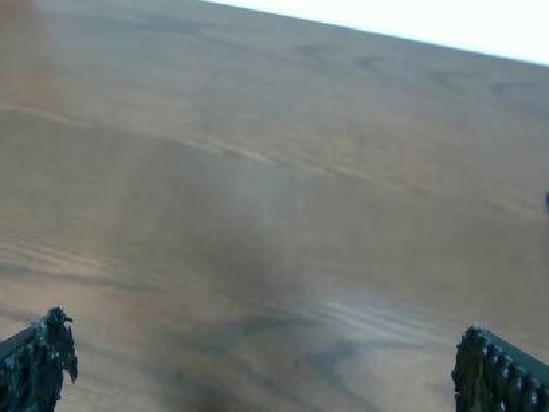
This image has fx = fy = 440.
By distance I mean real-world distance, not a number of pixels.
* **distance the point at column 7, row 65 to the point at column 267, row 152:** 36.9 cm
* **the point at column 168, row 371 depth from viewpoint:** 34.8 cm
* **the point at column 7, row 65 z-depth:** 55.9 cm
